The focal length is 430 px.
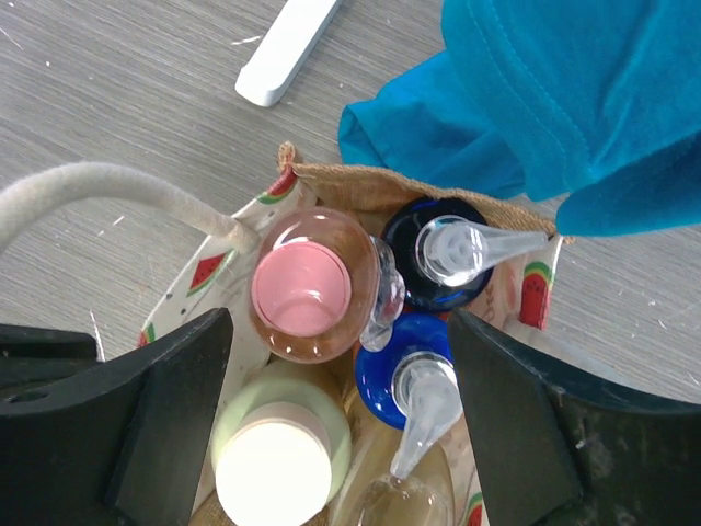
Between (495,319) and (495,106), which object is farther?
(495,319)

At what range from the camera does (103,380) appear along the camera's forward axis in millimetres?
85

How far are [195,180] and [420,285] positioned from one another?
22.1cm

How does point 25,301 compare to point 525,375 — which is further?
point 25,301

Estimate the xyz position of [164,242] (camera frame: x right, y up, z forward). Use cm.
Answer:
(-14.0, 2.0, 33.5)

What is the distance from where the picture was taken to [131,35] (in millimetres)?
338

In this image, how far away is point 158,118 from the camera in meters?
0.34

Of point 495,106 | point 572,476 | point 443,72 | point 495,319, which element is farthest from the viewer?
point 443,72

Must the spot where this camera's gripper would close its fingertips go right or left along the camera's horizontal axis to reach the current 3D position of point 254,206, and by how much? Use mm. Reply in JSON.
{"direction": "left", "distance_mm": 37}

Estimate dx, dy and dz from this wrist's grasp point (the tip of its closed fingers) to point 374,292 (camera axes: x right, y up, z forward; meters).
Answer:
(0.014, 0.008, 0.024)

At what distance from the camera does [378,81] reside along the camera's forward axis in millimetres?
335

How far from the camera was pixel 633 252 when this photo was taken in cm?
33.1

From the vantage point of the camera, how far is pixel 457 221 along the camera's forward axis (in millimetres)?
155

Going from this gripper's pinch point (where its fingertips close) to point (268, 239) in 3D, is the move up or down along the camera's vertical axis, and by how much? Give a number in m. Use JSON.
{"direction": "up", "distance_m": 0.029}

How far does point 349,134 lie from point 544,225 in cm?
18.5

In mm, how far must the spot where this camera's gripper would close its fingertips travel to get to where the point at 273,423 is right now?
59

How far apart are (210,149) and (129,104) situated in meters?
0.07

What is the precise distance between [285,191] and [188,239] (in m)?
0.17

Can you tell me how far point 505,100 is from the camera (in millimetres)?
109

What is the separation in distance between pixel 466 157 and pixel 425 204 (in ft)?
0.41

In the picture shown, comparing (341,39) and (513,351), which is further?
(341,39)

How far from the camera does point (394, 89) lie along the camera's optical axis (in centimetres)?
31.9

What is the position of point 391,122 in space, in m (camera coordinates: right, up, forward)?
(0.034, 0.106, 0.311)

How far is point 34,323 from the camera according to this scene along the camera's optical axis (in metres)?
0.34

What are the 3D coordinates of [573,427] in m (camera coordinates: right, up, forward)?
(0.036, -0.025, 0.067)

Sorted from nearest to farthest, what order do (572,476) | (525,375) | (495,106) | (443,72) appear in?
(572,476) → (525,375) → (495,106) → (443,72)

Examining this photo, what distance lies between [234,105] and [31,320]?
0.23 m
